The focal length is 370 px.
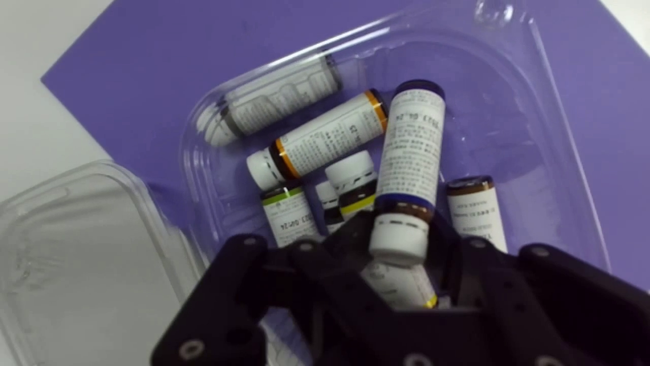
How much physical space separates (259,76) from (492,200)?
139 mm

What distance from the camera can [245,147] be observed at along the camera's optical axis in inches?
8.30

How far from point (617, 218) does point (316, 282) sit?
0.628 ft

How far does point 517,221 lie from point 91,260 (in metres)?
0.25

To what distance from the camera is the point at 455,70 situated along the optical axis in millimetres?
204

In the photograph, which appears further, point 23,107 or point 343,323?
point 23,107

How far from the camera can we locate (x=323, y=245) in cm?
12.9

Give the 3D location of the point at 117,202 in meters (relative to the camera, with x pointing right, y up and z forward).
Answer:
(-0.125, -0.010, 0.222)

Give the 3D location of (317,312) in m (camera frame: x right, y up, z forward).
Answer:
(-0.003, -0.036, 0.106)

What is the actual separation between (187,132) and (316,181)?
3.19 inches

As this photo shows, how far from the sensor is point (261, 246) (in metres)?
0.12

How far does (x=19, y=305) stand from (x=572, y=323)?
0.29m

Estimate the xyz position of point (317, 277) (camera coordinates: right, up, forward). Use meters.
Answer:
(-0.003, -0.026, 0.106)

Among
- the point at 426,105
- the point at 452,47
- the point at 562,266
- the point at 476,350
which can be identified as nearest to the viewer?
the point at 476,350

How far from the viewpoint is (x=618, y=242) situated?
0.21m

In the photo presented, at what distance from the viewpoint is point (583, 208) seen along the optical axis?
8.10 inches

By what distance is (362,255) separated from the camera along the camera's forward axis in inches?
4.70

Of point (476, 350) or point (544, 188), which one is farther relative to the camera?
point (544, 188)

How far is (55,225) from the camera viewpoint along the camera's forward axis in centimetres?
22.6

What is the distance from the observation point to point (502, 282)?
0.10m

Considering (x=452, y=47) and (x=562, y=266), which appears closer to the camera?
(x=562, y=266)

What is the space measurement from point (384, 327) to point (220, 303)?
42 millimetres

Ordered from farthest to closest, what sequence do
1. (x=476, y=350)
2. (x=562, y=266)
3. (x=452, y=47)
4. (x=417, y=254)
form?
(x=452, y=47) → (x=417, y=254) → (x=562, y=266) → (x=476, y=350)
